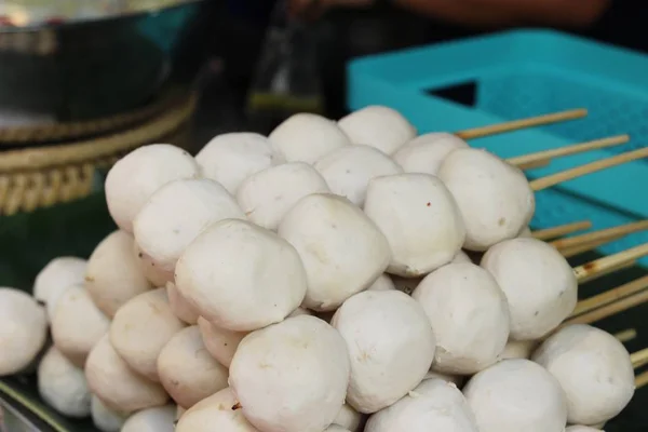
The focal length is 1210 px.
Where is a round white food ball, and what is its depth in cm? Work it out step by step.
Pixel: (241, 275)
Endpoints: (178, 264), (305, 288)
Apparent size = sqrt((305 - 178)^2 + (288 - 264)^2) = 129 px
Physical size ≈ 3.7 cm
Distance from the camera = focal length * physical size / apparent size = 1210 * 3.7 / 129 = 34.7 cm
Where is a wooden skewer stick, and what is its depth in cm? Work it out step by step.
Pixel: (522, 124)
Endpoints: (455, 134), (586, 111)
Apparent size = sqrt((586 - 455)^2 + (134 - 111)^2) = 133 px
Physical size ≈ 5.2 cm
Distance from the camera = focal length * physical size / apparent size = 1210 * 5.2 / 133 = 47.3 cm
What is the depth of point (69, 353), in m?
0.44
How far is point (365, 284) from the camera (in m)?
0.37
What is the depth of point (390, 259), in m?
0.38
